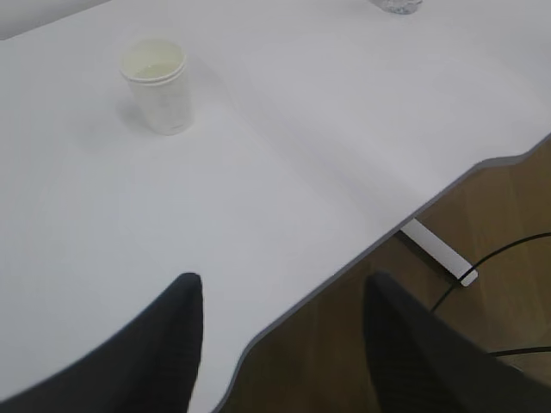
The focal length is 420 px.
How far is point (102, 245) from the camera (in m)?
0.406
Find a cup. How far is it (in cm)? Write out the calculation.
Position in the image: (153, 68)
Edges: (135, 99), (187, 72)
Size in pixels = √((187 − 135)² + (99 − 72)²) = 59 px
Real size ≈ 6.0 cm
Depth = focal length × real size ÷ size in pixels = 420 × 6.0 ÷ 59 = 42.7 cm
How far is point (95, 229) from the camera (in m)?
0.418
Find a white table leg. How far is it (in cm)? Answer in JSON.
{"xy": [436, 249], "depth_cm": 111.4}
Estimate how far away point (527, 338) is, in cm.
101.7
